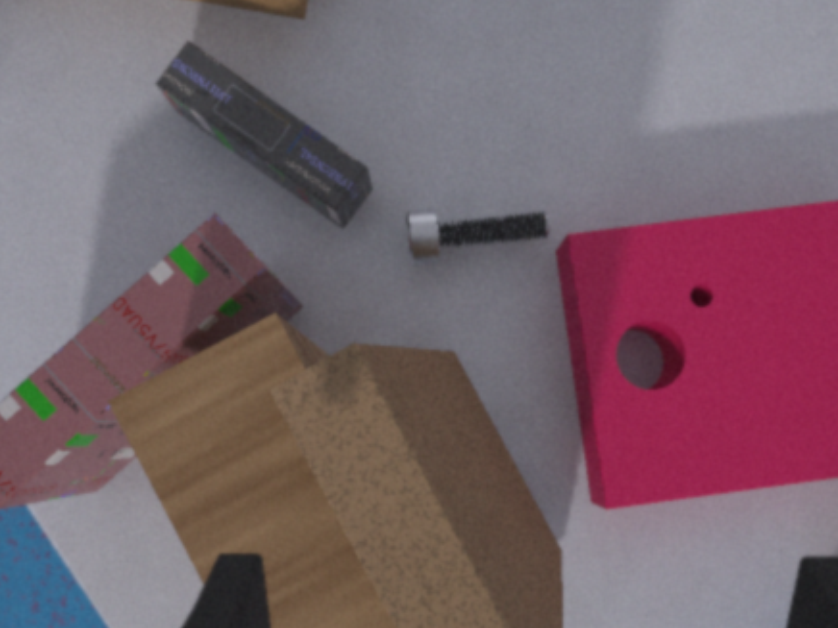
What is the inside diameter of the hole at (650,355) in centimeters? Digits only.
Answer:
2.3
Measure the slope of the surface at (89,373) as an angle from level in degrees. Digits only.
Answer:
0
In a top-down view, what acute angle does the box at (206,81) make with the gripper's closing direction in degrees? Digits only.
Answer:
35
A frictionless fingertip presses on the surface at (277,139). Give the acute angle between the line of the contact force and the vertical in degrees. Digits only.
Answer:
0
